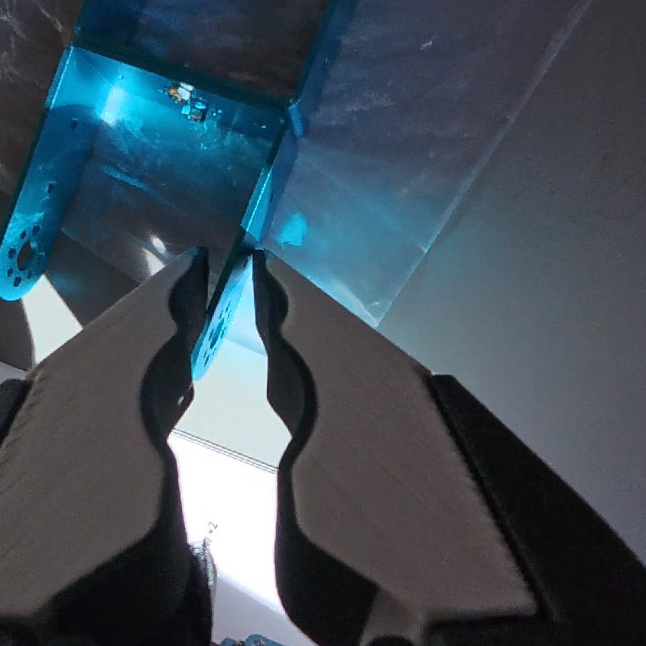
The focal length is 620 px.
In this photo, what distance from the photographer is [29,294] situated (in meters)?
0.16

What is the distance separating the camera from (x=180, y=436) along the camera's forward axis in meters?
0.16

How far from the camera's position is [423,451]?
85 millimetres

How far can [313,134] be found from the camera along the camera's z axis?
6.26 inches

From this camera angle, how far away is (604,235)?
0.16m

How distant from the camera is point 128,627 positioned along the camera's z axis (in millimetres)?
69

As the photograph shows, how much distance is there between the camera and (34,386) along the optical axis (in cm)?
8.7

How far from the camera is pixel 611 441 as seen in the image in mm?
159

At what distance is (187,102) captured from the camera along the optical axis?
0.15m
